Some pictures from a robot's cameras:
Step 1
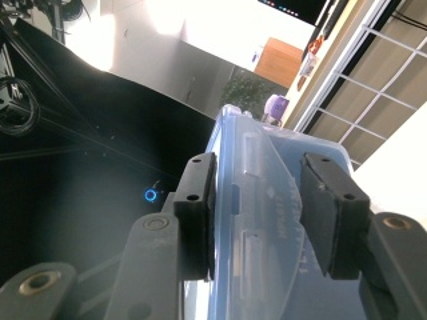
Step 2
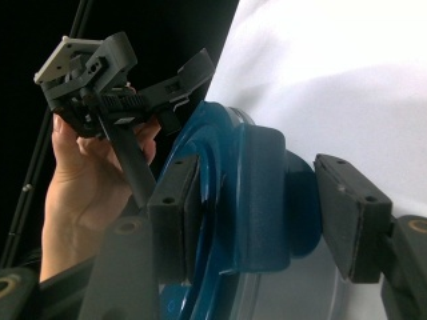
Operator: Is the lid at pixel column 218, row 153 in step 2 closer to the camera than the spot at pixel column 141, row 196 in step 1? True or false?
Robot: true
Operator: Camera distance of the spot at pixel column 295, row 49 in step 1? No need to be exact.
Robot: 360 cm
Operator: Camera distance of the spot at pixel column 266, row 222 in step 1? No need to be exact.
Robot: 10 cm
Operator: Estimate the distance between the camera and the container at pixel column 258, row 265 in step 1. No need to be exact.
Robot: 9 cm
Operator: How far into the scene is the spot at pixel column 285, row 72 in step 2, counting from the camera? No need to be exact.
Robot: 23 cm
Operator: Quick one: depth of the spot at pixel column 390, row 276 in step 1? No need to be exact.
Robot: 6 cm
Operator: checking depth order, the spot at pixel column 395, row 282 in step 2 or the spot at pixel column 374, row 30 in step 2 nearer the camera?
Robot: the spot at pixel column 395, row 282 in step 2
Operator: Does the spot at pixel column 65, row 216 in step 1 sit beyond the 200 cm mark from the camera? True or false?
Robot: false
